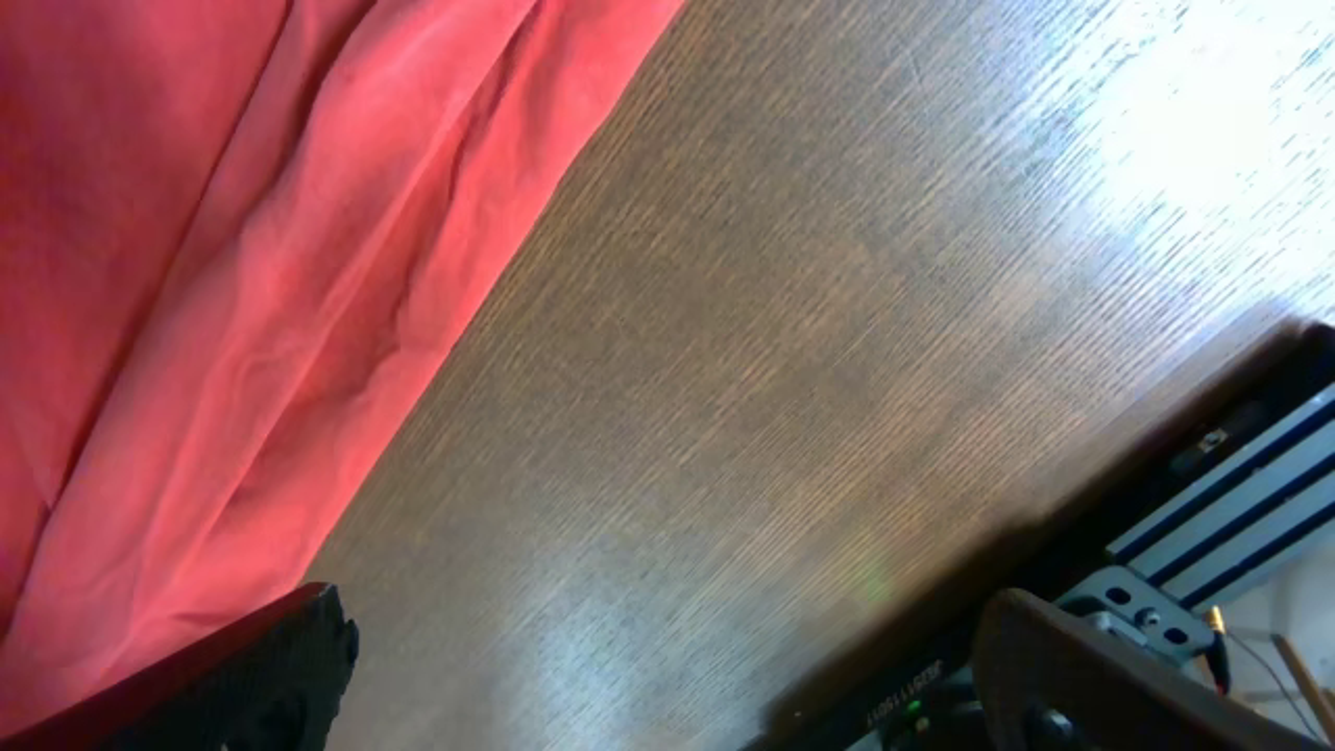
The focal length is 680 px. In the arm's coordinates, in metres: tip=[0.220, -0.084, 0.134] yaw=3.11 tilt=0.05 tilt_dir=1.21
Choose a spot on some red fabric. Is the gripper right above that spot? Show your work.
Red fabric: pixel (284, 163)
Where the gripper would land: (670, 280)
Gap right in the image ≈ -0.112 m
Gap up in the image ≈ 0.039 m
Image right, in the arm's axes = (cos(yaw), sin(yaw)) = (cos(3.11), sin(3.11)) = (-1.000, 0.032)
Image up, in the arm's axes = (-sin(yaw), cos(yaw)) = (-0.032, -1.000)
Move = gap right × image right + gap up × image up = -0.112 × (-1.000, 0.032) + 0.039 × (-0.032, -1.000) = (0.111, -0.043) m
Goal = tip + move = (0.220, -0.084) + (0.111, -0.043) = (0.331, -0.127) m
Distance to move = √(0.111² + (-0.043)²) = 0.119 m
Lined up (within 0.02 m)? 0.119 ≥ 0.02, so no
